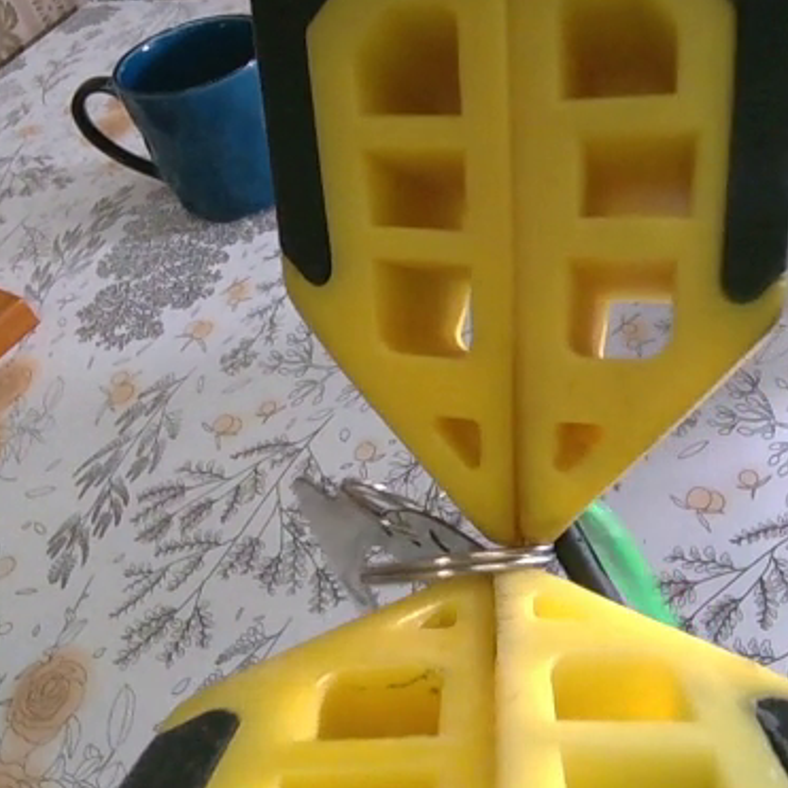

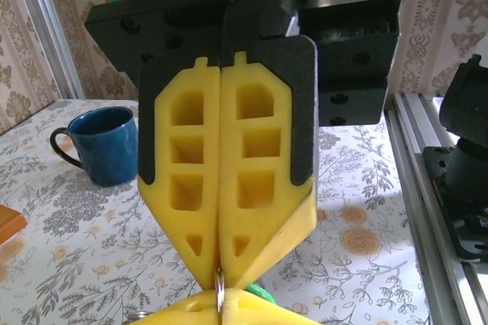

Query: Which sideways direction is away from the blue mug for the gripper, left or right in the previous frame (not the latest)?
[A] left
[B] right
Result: B
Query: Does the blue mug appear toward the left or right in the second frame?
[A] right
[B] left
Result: B
